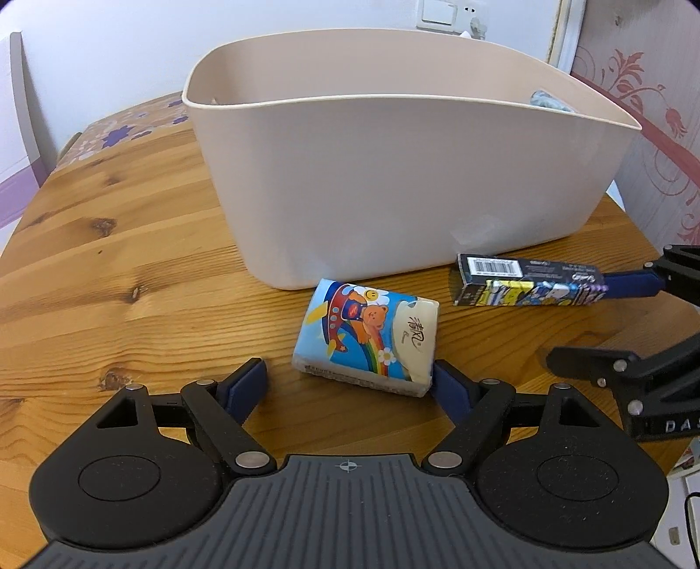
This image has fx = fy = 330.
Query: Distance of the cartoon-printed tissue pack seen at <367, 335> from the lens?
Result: Around 15.2 centimeters
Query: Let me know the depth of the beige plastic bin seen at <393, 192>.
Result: Around 13.5 centimeters
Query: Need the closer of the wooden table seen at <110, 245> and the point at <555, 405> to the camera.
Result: The point at <555, 405>
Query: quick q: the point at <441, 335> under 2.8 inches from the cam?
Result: No
